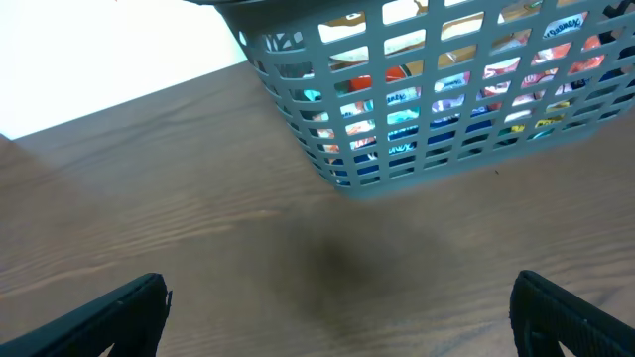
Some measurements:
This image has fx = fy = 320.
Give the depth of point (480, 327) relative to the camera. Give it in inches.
11.3 inches
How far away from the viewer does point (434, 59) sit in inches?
8.4 inches
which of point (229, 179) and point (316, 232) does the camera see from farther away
point (229, 179)
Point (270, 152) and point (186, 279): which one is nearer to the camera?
point (186, 279)
